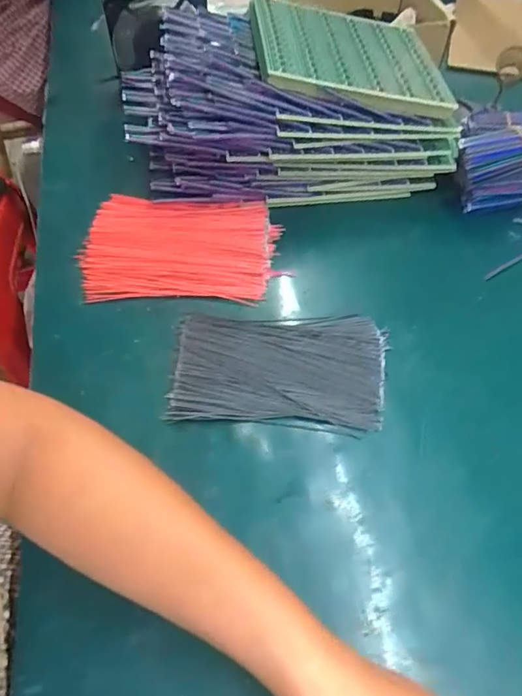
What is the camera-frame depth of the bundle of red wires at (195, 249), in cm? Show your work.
Edge pixels: (81, 274), (288, 274)
Actual size across the line of sight ≈ 21.2 cm
Size in the image = 288 - 81 = 207 px
Focal length ≈ 510 px
Distance from the camera = focal length * actual size / size in the image = 510 * 21.2 / 207 = 52.2 cm
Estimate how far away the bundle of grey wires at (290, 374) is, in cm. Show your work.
Edge pixels: (174, 362), (384, 380)
Actual size across the line of sight ≈ 18.3 cm
Size in the image = sqrt((384 - 174)^2 + (380 - 362)^2) = 211 px
Distance from the camera = focal length * actual size / size in the image = 510 * 18.3 / 211 = 44.2 cm
